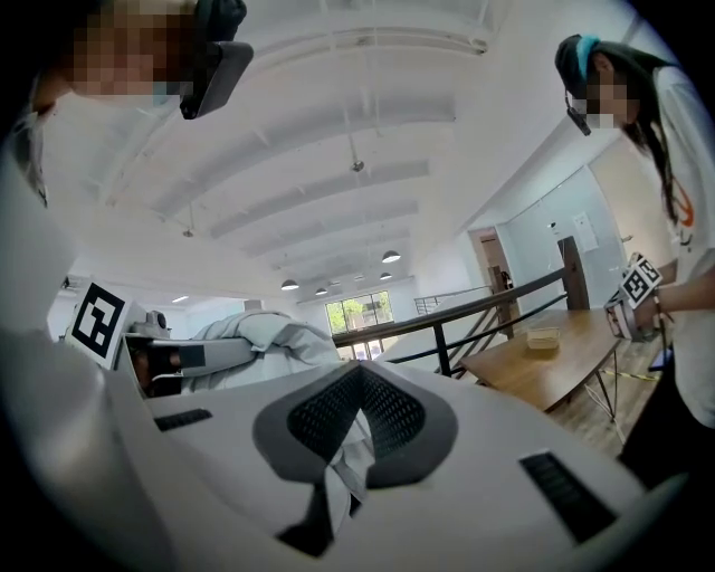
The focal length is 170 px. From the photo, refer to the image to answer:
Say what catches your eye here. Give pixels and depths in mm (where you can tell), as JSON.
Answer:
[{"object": "dark railing", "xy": [492, 318], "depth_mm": 2511}, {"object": "garment", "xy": [263, 334]}, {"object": "wooden table", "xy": [549, 363]}]

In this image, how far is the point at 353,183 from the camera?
11.292 ft

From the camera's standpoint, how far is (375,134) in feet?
7.529

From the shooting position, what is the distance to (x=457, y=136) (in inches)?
78.81

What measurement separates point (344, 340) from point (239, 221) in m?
4.273

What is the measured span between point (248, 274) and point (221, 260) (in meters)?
1.192

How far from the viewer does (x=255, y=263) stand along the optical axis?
566.0 cm

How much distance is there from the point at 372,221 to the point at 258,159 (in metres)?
3.519

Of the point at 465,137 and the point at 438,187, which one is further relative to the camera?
the point at 438,187

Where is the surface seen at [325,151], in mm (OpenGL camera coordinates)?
(-582, 2294, -2518)

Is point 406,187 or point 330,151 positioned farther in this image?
point 406,187

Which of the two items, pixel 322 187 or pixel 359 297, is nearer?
pixel 322 187

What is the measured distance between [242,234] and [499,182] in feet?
18.619

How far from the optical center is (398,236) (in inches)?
239.46

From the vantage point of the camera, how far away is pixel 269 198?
332.2 cm

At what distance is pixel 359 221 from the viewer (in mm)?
4907

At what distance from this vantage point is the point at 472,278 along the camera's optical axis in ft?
12.405

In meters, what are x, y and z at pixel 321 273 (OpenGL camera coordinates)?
(-1.697, 0.355, -7.511)
